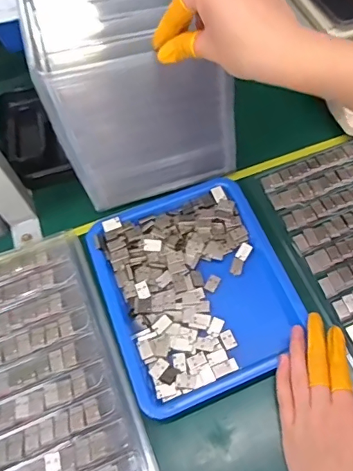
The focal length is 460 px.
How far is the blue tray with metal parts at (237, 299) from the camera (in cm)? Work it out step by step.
Edges: (153, 200), (232, 390)
Physical size ≈ 20.8 cm
Size in the image = √((232 − 153)² + (390 − 200)²) = 206 px
Distance = focal length × physical size ÷ size in the image = 460 × 20.8 ÷ 206 = 46.4 cm
